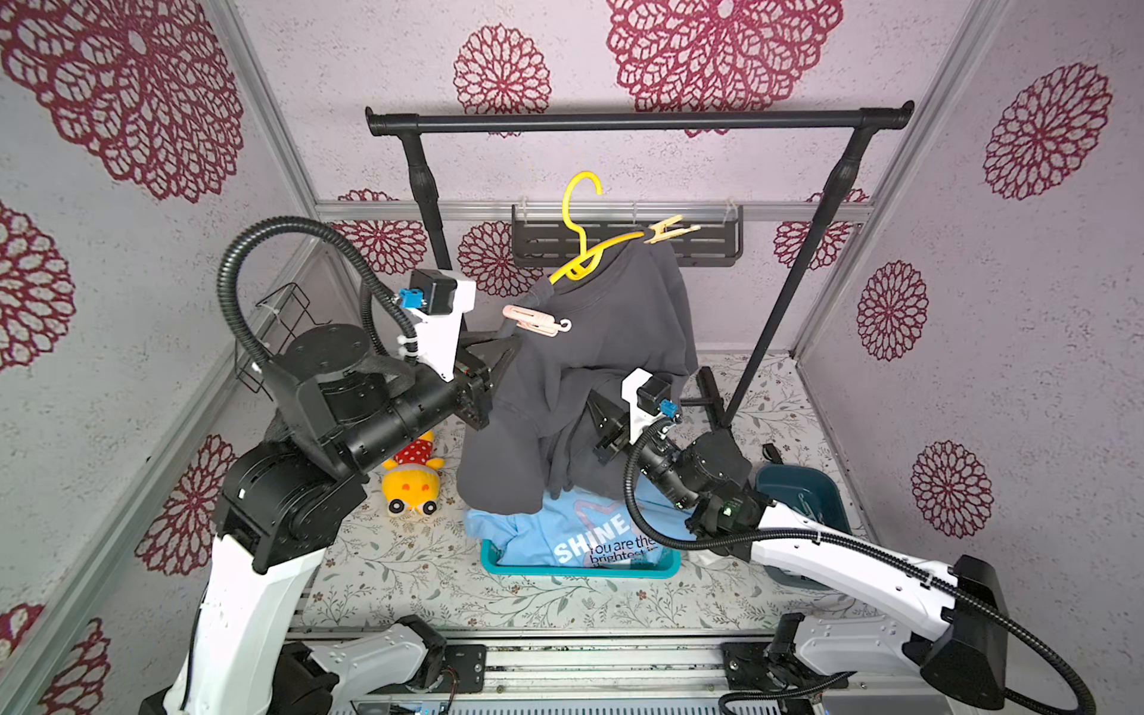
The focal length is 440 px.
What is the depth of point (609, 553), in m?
0.77
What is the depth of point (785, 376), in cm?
119.1
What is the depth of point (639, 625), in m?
0.80
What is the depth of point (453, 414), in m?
0.43
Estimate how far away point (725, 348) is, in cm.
127.6
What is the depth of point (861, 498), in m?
1.01
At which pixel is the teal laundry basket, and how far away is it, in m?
(668, 572), 0.763 m
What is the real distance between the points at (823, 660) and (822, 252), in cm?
87.0
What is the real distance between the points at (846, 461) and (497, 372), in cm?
98.2
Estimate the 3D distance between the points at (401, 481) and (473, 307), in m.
0.62
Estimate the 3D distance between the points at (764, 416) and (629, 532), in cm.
53.7
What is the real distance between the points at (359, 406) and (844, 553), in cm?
49.0
